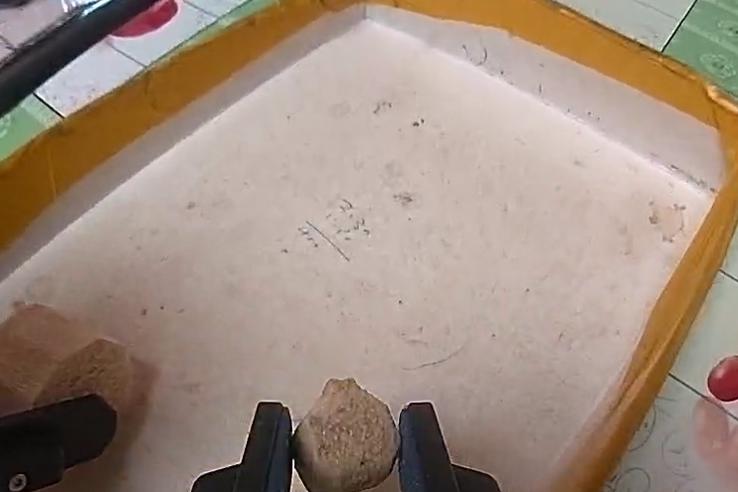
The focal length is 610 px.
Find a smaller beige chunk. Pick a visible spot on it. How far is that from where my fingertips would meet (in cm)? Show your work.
Where the fingertips would meet: at (342, 431), depth ≈ 12.9 cm
Smaller beige chunk: at (344, 444), depth ≈ 11.4 cm
Forward = object depth - fingertip depth = 11.4 - 12.9 = -1.5 cm
Right of the fingertips ≈ 0.0 cm
Down from the fingertips ≈ -0.2 cm
Total distance = √(forward² + right² + down²) = √((-1.5)² + 0.0² + (-0.2)²) = 1.5 cm
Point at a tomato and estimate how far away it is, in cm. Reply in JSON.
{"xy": [731, 378], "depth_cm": 16.1}
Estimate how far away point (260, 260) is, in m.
0.20
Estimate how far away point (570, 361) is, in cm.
16.9
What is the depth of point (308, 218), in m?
0.21
